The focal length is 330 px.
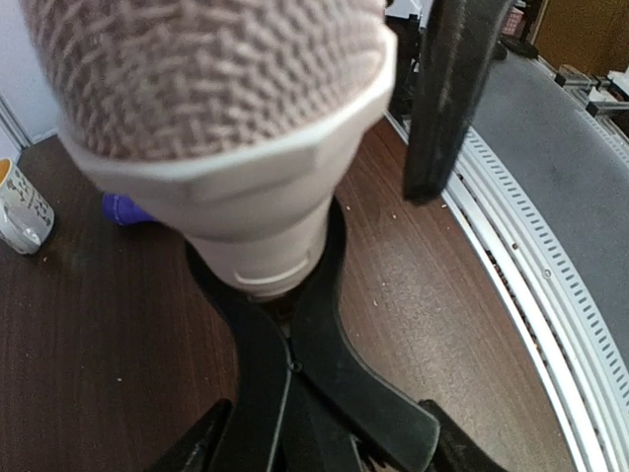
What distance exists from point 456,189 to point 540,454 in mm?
331

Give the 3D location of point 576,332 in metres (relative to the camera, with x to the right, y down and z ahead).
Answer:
(0.299, 0.108, 0.287)

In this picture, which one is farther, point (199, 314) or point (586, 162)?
point (586, 162)

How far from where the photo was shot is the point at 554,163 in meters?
0.434

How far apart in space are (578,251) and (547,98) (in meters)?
0.397

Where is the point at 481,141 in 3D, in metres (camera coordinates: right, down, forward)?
(0.256, -0.147, 0.456)

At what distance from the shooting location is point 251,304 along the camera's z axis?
0.275ft

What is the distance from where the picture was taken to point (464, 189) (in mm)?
404

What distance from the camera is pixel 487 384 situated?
27.0cm

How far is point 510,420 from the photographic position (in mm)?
248

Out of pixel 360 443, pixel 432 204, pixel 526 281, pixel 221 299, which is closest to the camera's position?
pixel 360 443

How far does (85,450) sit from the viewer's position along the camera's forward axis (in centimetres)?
23.4

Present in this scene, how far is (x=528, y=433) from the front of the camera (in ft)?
0.777

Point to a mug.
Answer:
(19,208)

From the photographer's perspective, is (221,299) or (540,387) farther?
(540,387)

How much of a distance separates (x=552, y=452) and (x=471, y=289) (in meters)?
0.200

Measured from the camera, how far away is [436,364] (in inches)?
11.24

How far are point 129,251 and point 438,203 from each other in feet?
1.263
